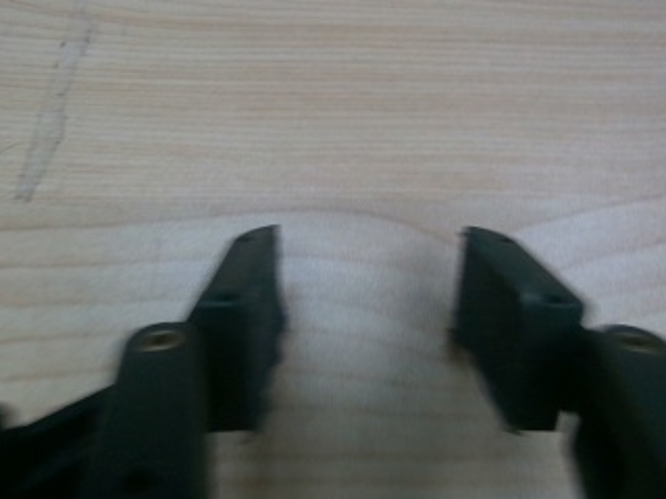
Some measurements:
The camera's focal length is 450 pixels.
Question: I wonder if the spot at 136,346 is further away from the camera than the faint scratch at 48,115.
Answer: No.

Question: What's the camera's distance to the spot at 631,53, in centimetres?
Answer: 15.1

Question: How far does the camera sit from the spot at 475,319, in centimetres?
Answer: 8.7

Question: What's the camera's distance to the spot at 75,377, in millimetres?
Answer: 103

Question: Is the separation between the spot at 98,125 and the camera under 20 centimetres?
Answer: Yes.

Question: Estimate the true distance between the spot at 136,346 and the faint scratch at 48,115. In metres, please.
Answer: 0.108

